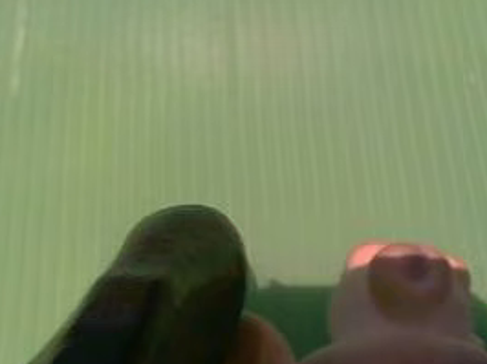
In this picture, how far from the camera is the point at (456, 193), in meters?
0.119 m
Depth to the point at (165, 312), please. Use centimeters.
7.4 cm
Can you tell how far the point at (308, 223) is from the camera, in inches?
4.8 in
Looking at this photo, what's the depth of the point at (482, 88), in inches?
5.0 in
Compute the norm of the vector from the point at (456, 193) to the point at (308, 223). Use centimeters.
2.5 cm
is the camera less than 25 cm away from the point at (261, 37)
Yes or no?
yes
